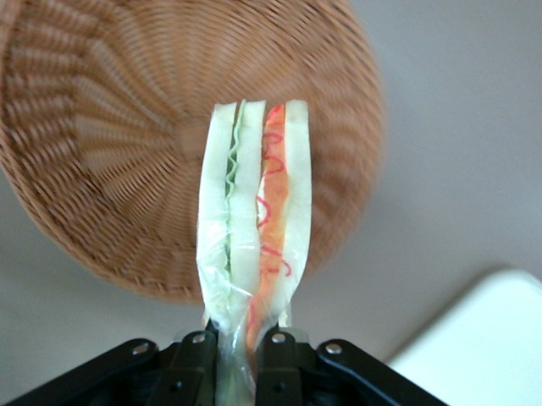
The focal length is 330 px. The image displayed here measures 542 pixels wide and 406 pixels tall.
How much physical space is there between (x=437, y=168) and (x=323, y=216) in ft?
0.382

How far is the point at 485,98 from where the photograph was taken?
272 mm

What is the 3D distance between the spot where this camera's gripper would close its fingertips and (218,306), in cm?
3.4

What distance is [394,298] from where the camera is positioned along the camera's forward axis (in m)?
0.348

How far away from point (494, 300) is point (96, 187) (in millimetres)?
414

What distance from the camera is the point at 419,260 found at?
1.082 feet

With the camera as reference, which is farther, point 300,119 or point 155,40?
point 155,40

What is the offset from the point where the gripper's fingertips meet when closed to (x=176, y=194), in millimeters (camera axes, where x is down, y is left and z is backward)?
(-65, 78, -141)

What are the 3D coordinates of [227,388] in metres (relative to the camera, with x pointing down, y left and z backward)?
(0.068, 0.017, -0.123)

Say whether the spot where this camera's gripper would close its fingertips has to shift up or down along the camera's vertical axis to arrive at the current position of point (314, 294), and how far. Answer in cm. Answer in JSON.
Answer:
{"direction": "down", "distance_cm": 4.1}

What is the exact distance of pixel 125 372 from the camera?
99 millimetres

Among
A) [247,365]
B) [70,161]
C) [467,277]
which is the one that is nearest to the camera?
[247,365]

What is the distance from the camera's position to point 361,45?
0.707 feet

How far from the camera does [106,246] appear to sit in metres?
0.294

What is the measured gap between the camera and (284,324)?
134 mm

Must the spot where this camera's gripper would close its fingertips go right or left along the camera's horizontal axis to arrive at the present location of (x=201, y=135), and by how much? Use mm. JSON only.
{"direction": "left", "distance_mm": 51}

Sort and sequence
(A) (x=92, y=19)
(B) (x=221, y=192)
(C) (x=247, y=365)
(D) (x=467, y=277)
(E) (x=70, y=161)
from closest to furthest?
1. (C) (x=247, y=365)
2. (B) (x=221, y=192)
3. (A) (x=92, y=19)
4. (E) (x=70, y=161)
5. (D) (x=467, y=277)

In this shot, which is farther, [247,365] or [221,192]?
[221,192]

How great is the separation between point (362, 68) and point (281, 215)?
0.136 m

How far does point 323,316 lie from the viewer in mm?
361

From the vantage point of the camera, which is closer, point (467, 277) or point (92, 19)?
point (92, 19)

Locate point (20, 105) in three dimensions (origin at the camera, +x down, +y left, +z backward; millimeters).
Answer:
(-78, 194, -251)

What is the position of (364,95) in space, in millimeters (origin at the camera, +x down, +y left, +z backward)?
(-78, -63, -227)

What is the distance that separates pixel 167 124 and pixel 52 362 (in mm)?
343

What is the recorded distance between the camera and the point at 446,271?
1.094 feet

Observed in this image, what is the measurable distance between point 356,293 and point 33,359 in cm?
40.1

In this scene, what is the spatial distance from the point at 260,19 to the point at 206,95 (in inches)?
2.84
